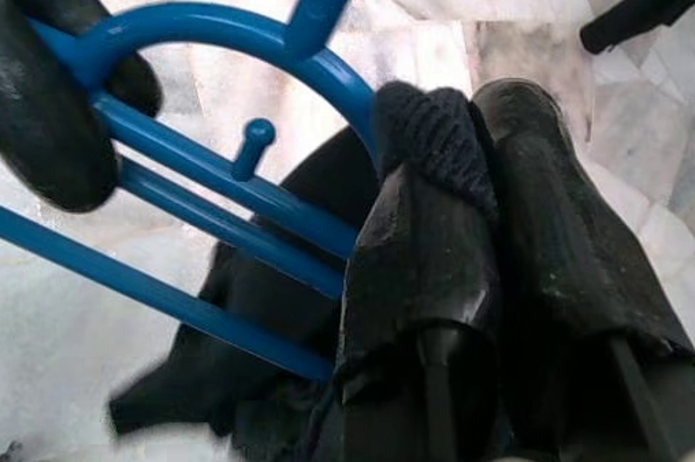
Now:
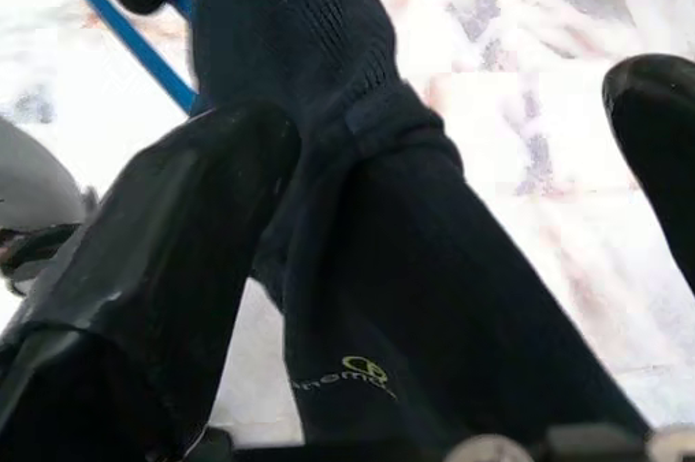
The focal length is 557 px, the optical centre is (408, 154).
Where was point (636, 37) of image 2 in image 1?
out of view
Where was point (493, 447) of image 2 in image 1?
on the gripper
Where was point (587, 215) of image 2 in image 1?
hidden
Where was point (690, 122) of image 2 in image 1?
on the gripper
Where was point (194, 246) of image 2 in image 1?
on the gripper
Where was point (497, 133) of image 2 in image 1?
hidden
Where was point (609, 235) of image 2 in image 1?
hidden
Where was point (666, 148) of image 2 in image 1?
on the gripper
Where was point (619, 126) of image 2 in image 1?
on the gripper
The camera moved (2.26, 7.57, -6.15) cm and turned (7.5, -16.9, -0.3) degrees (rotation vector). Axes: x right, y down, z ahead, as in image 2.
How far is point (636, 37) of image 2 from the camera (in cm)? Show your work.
Match in image 1: out of view, so can't triangulate
Estimated depth ≈ 120.7 cm
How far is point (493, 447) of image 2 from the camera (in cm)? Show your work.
Match in image 1: it moves with the camera, so can't triangulate
Estimated depth ≈ 5.4 cm
